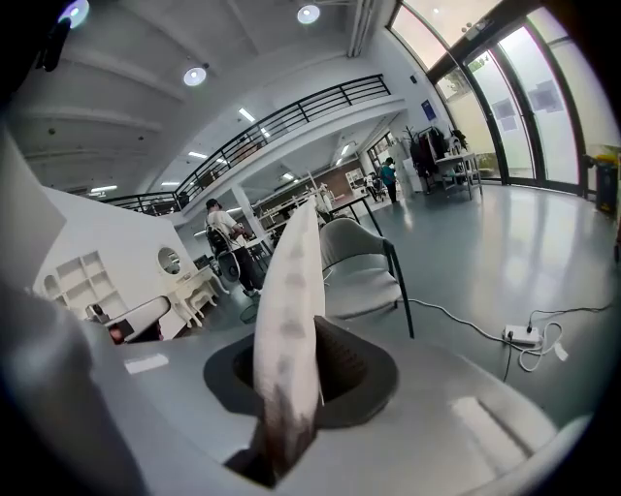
How far away does pixel column 384, row 129 sit from the point where this was shot? Answer: around 4.05 m
Determine the distance from pixel column 352, row 154 to pixel column 278, row 113. Answer: around 3.25 m
Need depth of pixel column 241, row 178 from the camera. Answer: around 3.72 m
Need the farther of pixel column 185, row 305 and pixel column 427, row 237 from the camera. Answer: pixel column 185, row 305
Tell me how far into the scene pixel column 278, row 113 sits, measured from the camera. Answer: around 3.23 m
How much distance separates the camera from pixel column 208, row 165? Answer: around 3.96 m
Pixel column 352, row 154 closer than 3 m to the lens? Yes or no? Answer: no
What distance separates pixel column 427, row 237 from pixel column 208, row 165? Answer: around 5.97 m
